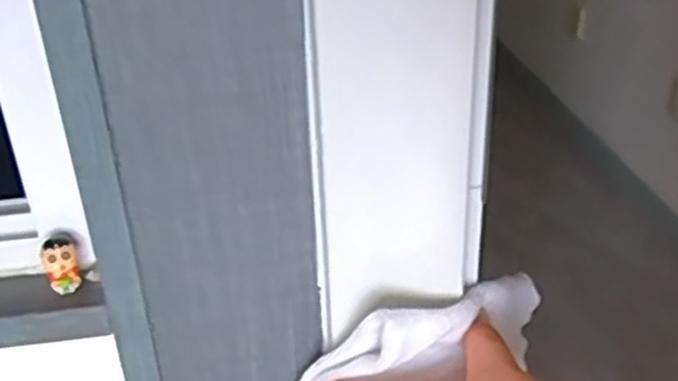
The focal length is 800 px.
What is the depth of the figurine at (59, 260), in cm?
36.9
